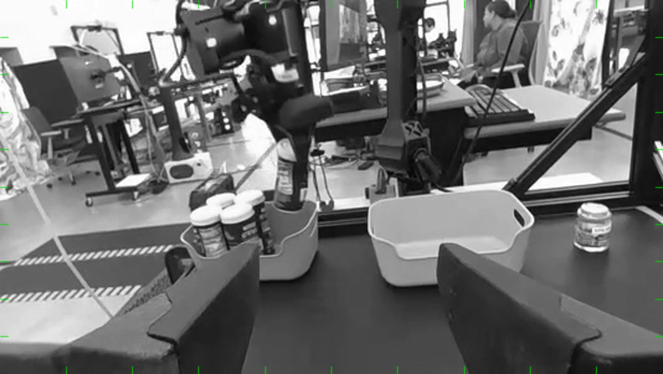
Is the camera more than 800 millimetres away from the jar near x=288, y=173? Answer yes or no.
no
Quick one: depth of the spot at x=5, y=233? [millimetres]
3616 millimetres
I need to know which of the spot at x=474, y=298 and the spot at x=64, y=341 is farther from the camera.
the spot at x=64, y=341
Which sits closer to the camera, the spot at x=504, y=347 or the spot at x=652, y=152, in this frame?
the spot at x=504, y=347
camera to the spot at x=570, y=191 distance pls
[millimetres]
723 millimetres
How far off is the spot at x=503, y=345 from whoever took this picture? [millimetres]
77 millimetres
